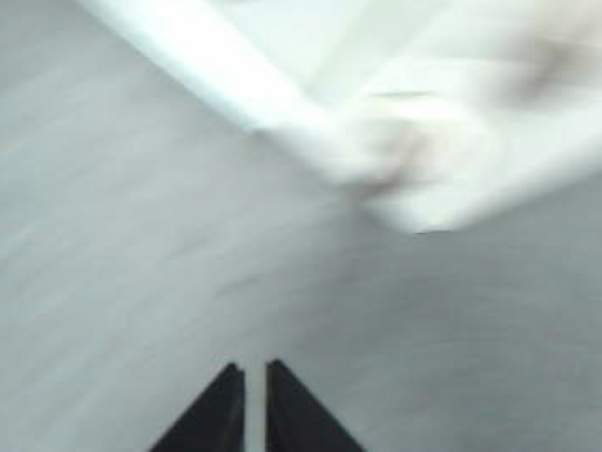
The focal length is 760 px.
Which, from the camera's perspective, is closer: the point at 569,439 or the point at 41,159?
the point at 41,159

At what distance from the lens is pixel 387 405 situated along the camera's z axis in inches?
11.72

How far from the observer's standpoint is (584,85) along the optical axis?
183 millimetres

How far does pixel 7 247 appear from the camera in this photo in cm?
26.7

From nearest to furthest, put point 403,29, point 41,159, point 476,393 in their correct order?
point 403,29
point 41,159
point 476,393

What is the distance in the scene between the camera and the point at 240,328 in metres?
0.29

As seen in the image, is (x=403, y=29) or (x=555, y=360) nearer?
(x=403, y=29)

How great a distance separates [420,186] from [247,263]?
0.07 m

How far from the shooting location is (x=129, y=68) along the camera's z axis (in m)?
0.30

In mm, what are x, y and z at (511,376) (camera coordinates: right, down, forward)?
(85, 61, 318)

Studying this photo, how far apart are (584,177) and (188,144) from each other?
0.18m

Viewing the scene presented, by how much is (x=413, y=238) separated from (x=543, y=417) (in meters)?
0.09

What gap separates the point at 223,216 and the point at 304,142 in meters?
0.05

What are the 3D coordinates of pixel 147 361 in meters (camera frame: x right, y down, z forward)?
(-0.055, 0.049, 0.273)

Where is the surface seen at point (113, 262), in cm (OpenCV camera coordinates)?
(-6.9, 1.4, 27.8)

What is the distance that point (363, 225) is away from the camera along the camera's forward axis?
1.029 ft

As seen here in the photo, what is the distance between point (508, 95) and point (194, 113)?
0.14m

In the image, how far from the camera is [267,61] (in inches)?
10.59

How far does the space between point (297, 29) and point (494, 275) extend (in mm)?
145

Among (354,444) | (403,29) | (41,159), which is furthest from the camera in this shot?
(41,159)

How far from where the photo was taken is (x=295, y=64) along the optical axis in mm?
259

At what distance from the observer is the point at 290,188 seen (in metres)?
0.31

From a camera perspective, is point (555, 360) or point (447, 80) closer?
point (447, 80)
